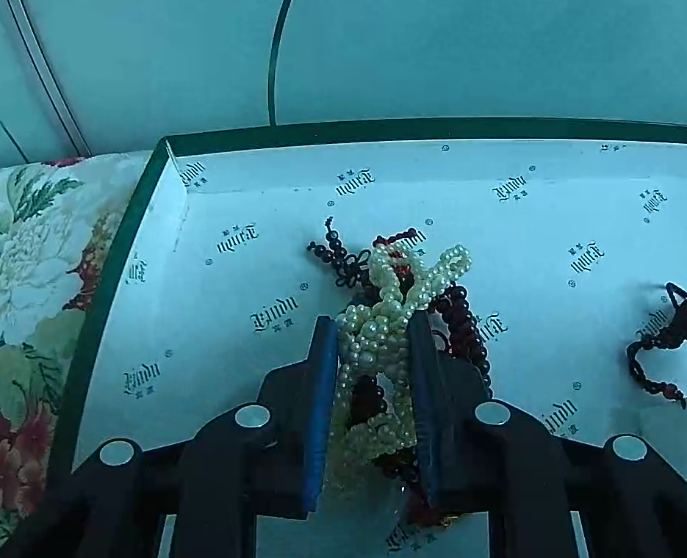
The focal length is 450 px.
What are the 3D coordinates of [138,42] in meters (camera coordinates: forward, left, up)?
(0.221, 0.125, 0.135)

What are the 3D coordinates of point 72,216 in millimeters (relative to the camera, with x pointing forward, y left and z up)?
(216, 151, 30)

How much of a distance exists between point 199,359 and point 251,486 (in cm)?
10.0

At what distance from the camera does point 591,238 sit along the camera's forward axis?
0.177 meters

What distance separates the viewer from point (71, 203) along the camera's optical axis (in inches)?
8.74

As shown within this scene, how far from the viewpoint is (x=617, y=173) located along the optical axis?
190 mm

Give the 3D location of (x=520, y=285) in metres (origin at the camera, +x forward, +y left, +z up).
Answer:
(0.169, -0.070, -0.004)

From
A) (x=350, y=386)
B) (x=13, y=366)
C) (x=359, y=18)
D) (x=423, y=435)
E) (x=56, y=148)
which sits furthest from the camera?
(x=56, y=148)

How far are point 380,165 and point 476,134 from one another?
44 millimetres

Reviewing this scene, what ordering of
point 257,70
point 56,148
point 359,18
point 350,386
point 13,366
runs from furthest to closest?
point 56,148
point 257,70
point 359,18
point 13,366
point 350,386

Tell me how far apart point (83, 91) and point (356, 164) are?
204 mm

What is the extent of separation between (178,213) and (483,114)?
0.617 ft

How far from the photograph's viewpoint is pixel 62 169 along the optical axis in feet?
0.788

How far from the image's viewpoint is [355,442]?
0.117 meters

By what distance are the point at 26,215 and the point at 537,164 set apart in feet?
0.934

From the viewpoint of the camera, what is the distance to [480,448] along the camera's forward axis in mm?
77

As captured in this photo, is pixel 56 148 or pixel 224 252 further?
pixel 56 148

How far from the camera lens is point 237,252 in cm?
19.0

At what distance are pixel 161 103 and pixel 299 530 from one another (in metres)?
0.254

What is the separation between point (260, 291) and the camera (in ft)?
0.587

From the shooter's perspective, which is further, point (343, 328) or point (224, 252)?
point (224, 252)

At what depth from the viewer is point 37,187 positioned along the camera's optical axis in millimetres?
234

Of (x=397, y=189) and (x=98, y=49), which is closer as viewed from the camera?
(x=397, y=189)
